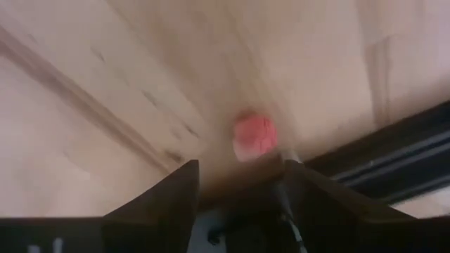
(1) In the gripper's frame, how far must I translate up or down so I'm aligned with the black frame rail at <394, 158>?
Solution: Down 2.2 centimeters.
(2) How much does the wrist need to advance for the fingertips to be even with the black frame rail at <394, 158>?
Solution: 5.0 centimeters.
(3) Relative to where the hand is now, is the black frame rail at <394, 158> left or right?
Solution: Right.
